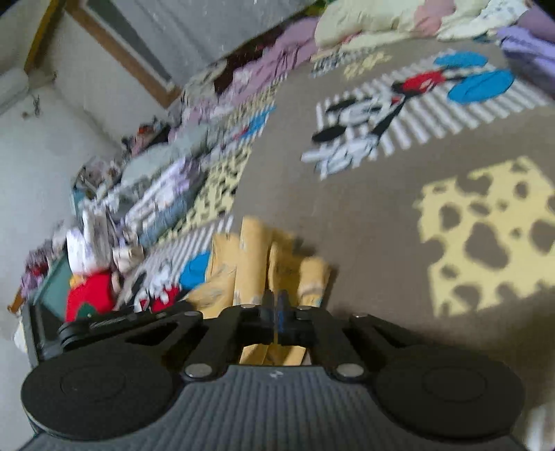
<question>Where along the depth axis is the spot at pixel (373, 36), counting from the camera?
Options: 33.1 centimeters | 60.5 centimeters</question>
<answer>60.5 centimeters</answer>
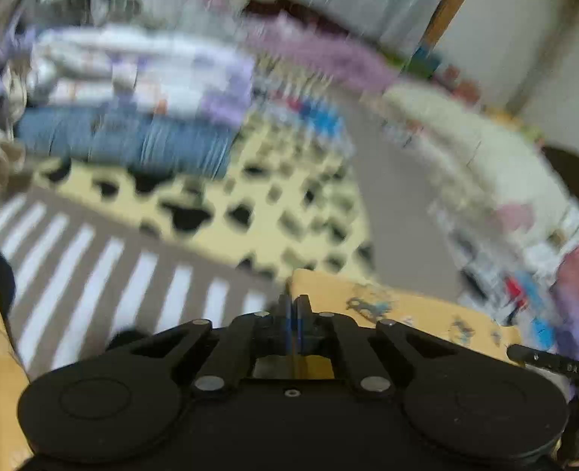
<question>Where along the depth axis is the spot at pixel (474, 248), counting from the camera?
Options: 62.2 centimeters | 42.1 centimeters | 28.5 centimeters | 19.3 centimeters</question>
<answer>42.1 centimeters</answer>
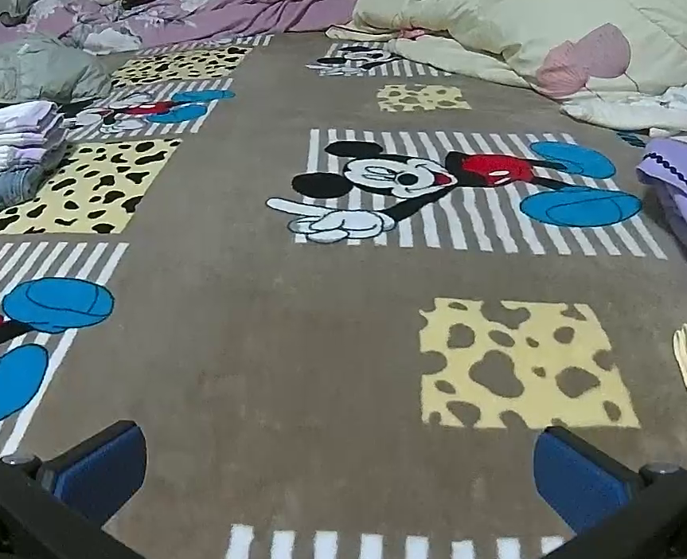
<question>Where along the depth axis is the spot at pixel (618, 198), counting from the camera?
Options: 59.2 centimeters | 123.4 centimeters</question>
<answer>59.2 centimeters</answer>
